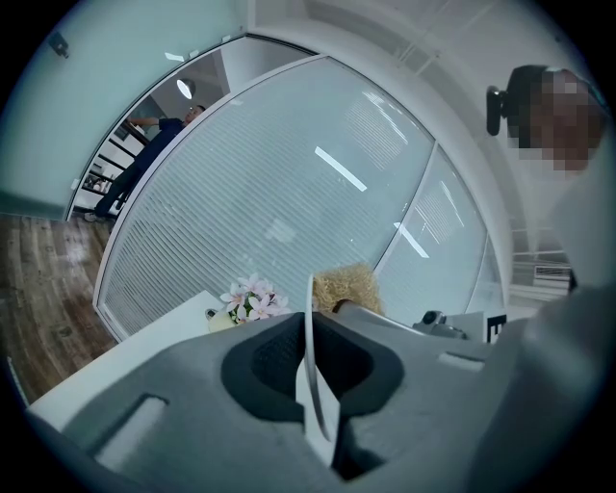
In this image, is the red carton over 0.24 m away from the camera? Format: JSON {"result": null}
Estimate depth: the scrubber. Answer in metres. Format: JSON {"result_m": 0.119}
